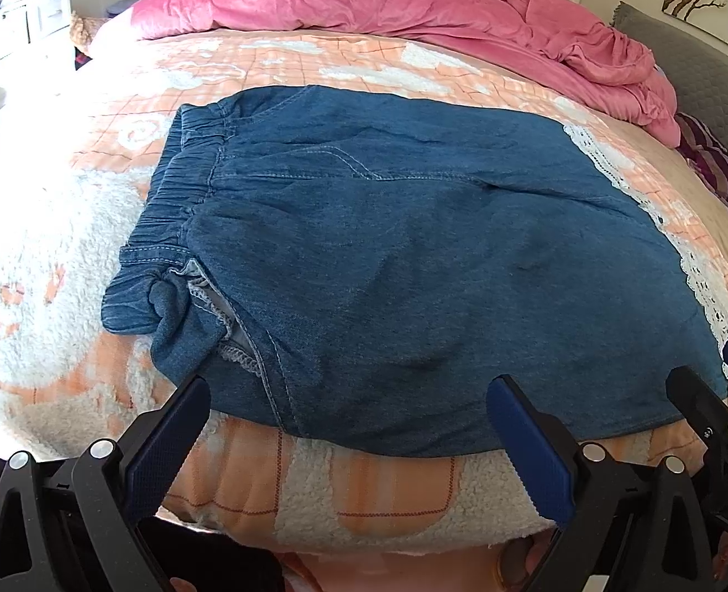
camera-to-pixel x=173, y=451 distance ... 7.7 cm
depth reading for pixel x=188, y=284 ... 13.0 cm
d(pixel x=410, y=313, pixel x=260, y=463) ... 9.2 cm
foreground pick, pixel x=148, y=86 vs pixel x=410, y=313 ... pixel x=410, y=313
pixel x=260, y=463 z-depth ... 12.6 cm
camera depth of pixel x=455, y=359 ... 14.4 cm
pixel x=225, y=37 camera distance ... 49.2 cm
